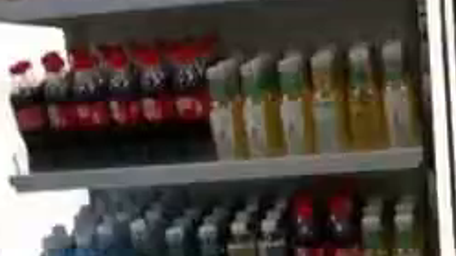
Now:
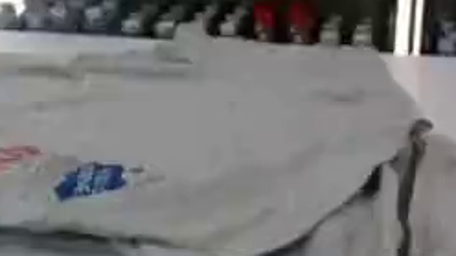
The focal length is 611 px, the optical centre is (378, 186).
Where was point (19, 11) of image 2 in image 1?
[69, 232]
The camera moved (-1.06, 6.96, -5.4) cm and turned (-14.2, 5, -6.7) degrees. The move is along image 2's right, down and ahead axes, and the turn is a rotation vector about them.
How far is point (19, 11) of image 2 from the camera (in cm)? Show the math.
Same point in image 1: (69, 232)
Lens distortion: too large to triangulate
Depth by eye ≈ 137.6 cm
